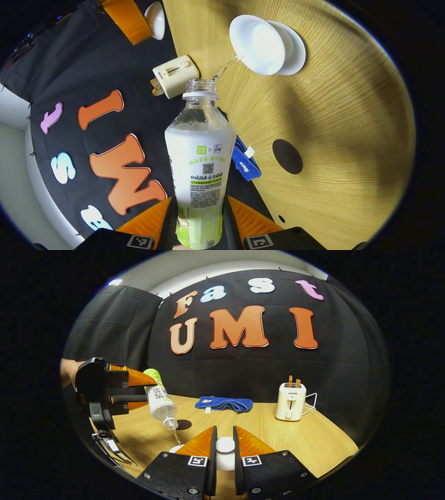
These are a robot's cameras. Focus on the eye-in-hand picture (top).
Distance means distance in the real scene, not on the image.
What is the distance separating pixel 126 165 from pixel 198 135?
58.1 centimetres

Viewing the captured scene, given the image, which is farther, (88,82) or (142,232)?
(88,82)

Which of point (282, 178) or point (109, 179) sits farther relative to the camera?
point (109, 179)

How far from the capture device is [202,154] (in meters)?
0.087

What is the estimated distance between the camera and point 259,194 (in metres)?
0.573

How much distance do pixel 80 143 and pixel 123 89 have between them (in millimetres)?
404

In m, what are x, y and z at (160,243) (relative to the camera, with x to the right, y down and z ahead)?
(-0.032, 0.078, 0.051)

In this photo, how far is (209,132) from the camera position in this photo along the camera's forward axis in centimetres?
8.9

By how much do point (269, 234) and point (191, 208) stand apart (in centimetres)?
6.7

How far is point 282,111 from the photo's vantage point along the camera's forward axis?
21.9 centimetres

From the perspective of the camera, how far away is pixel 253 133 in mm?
366

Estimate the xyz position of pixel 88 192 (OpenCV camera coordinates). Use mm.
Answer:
(-673, 379, 412)

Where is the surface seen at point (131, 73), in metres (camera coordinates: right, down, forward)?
(-0.478, -0.342, 0.630)

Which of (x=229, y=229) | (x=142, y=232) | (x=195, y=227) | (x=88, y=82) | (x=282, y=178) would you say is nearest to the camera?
(x=142, y=232)

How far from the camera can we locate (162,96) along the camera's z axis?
2.067ft

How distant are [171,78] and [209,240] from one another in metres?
0.509

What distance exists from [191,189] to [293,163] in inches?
9.09

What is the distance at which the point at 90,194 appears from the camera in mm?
412

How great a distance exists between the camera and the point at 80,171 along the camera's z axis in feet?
1.395

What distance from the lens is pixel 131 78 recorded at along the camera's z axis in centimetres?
62.4

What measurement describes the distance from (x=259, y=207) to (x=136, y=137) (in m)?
0.669

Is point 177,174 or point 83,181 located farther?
point 83,181

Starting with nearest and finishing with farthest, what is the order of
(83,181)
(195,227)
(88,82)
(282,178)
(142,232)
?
(142,232), (195,227), (282,178), (83,181), (88,82)
